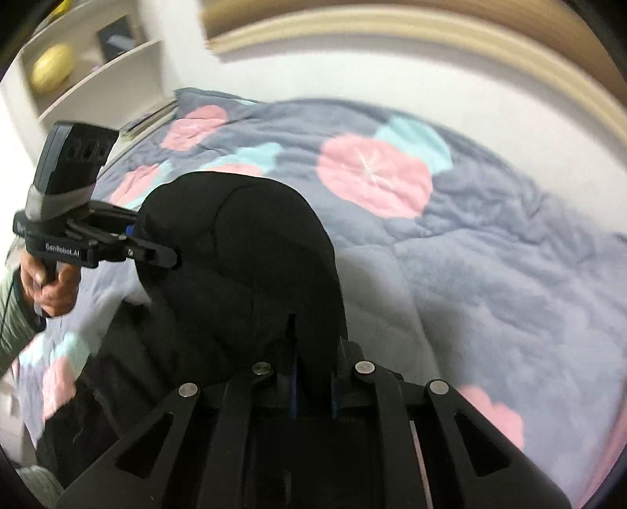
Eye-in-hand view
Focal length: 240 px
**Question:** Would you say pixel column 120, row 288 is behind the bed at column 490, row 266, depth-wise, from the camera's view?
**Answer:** yes

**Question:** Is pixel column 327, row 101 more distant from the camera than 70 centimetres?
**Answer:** no

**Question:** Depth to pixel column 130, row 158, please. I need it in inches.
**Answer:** 24.0 inches

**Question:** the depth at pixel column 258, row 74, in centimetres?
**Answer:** 50.9 centimetres

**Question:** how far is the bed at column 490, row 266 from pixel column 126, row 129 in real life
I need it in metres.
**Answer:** 1.150 metres

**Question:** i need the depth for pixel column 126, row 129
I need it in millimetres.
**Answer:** 628 millimetres

